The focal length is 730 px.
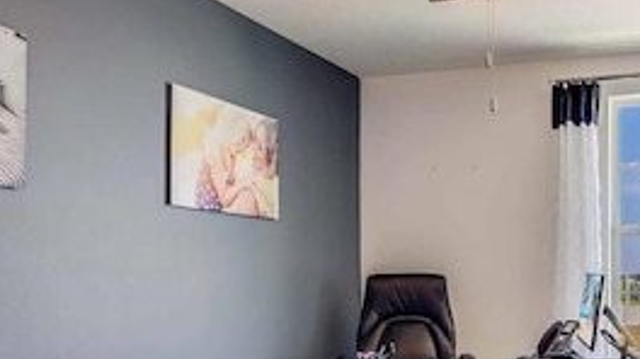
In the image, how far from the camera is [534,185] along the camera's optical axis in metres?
4.31

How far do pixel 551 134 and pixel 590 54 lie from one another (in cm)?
52

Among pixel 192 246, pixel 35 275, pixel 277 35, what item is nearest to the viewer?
pixel 35 275

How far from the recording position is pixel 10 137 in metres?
2.86

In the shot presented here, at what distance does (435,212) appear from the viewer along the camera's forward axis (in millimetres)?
4646

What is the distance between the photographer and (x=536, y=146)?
4323 millimetres

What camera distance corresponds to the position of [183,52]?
11.9 feet

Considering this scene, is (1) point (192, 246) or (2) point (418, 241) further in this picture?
(2) point (418, 241)

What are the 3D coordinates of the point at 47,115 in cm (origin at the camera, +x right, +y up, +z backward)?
(-94, 21, -301)

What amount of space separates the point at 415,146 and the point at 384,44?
30.0 inches

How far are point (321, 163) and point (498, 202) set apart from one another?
3.61 feet

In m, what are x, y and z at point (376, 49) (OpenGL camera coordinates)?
(0.36, 0.75, -4.39)

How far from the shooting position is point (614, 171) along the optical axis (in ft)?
13.6

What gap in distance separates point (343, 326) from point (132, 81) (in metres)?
2.02

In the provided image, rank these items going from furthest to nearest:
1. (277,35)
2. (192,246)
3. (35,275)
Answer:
(277,35) → (192,246) → (35,275)

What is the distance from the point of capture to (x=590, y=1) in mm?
3389

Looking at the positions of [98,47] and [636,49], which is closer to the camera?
[98,47]

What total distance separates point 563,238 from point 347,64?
1731 millimetres

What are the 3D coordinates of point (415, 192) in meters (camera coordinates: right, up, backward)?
(0.63, -0.08, -4.72)

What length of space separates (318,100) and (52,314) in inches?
84.6

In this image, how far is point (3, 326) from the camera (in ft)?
9.08

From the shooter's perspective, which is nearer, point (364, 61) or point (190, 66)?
point (190, 66)

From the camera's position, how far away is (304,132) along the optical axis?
4.42m
